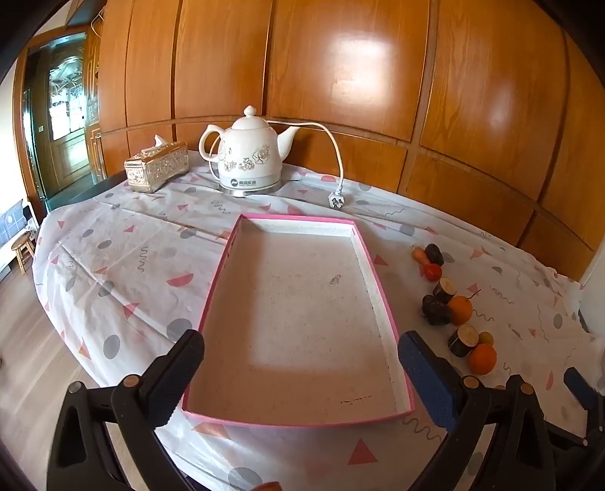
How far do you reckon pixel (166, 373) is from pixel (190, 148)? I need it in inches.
About 31.6 inches
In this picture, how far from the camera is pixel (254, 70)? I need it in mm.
About 442 millimeters
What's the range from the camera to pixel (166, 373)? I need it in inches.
About 2.7 inches
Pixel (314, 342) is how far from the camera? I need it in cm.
About 22.5 centimeters
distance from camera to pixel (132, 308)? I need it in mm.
About 229 millimeters
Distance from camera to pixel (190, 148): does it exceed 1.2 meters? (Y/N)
N
